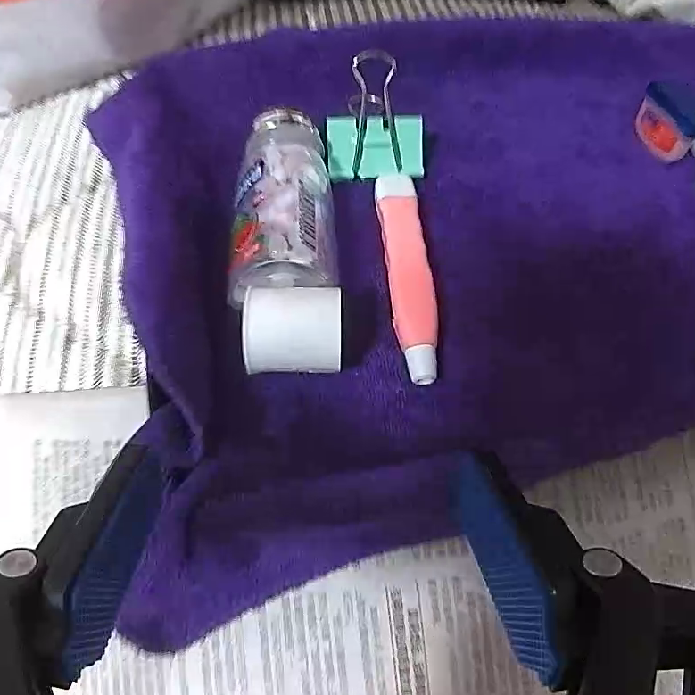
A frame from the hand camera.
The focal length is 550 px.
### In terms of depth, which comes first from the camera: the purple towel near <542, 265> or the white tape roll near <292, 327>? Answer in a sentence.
I'd say the white tape roll.

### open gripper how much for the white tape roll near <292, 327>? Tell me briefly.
Somewhere near 0.031 m.

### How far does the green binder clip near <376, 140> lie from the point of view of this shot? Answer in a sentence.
That's 0.222 m.

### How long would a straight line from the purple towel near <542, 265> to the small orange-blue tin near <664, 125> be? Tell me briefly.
Around 0.110 m, point to point.

